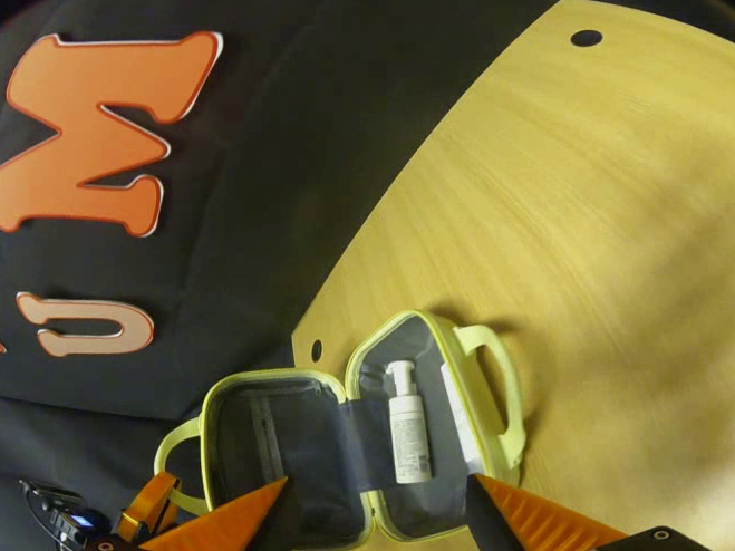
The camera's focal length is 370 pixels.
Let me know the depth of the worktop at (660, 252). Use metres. approximately 0.246 m
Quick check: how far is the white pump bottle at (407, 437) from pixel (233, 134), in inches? approximately 20.5 in
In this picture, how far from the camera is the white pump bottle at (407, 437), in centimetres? approximately 41.1 cm
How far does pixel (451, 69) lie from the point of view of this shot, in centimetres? approximately 46.5 cm
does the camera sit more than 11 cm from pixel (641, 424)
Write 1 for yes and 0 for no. 1
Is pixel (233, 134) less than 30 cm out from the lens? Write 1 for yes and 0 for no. 0
